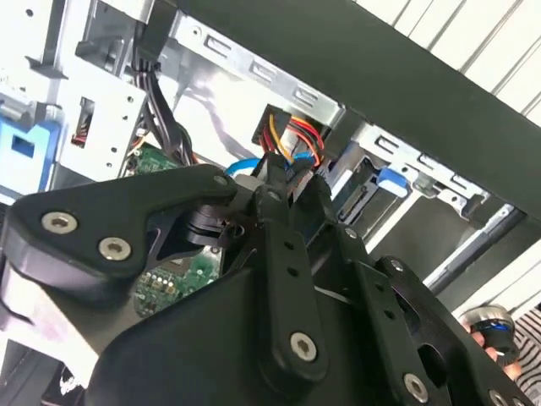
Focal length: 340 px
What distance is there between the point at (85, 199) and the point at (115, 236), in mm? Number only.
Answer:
14
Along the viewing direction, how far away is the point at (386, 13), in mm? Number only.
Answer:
284
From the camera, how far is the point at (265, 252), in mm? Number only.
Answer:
89
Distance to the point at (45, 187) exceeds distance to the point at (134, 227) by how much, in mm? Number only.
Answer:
111
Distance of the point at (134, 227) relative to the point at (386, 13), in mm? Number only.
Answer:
295
